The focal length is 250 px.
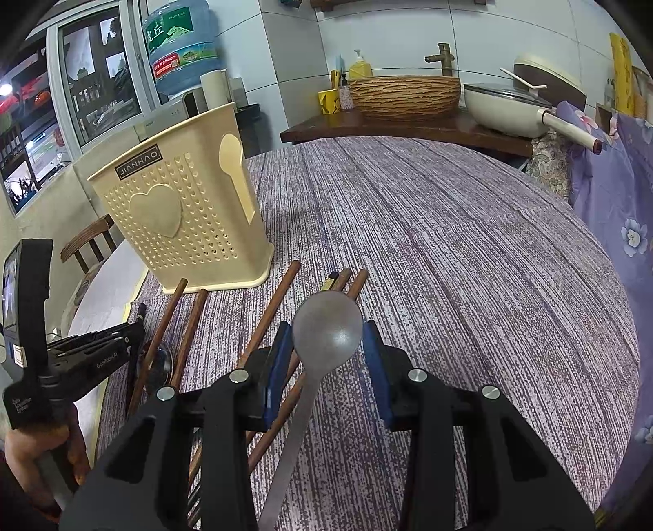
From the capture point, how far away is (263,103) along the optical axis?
76.2 cm

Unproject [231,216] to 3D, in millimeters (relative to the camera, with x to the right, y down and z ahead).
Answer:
(-72, -36, 178)

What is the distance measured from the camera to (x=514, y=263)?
0.188 metres

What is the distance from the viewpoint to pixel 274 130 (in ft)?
2.726

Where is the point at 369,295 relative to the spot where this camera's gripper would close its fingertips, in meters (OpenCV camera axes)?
(0.032, -0.012, 0.066)

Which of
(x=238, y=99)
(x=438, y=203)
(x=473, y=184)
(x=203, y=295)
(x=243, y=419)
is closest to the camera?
(x=243, y=419)

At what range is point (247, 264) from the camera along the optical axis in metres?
0.210

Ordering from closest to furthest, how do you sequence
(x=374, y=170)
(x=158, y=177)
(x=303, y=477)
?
(x=303, y=477), (x=158, y=177), (x=374, y=170)

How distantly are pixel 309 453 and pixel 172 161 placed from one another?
8.04 inches

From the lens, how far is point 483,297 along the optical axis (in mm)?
171

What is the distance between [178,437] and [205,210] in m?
0.155

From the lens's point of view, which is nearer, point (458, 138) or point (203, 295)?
point (203, 295)

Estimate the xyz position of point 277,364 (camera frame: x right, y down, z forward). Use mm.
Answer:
(-18, 37, 86)

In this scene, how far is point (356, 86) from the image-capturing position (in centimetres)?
61.7

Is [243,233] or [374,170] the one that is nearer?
[243,233]

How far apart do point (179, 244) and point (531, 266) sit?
32.4cm

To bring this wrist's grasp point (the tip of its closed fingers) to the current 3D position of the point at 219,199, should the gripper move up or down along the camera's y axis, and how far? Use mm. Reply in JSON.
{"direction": "up", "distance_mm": 83}

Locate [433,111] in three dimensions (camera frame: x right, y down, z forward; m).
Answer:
(0.309, -0.443, 0.582)

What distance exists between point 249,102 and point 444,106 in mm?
686

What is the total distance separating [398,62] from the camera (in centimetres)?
76.7

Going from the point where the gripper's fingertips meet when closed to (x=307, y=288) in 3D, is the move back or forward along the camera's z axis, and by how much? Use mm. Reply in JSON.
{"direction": "forward", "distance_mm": 83}

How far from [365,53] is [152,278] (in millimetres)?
1135

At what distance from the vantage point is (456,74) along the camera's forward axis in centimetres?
68.8

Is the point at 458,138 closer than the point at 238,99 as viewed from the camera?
Yes

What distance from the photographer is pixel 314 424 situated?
12.8cm

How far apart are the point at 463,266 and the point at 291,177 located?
0.308 m

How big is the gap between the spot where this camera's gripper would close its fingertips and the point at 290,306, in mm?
77
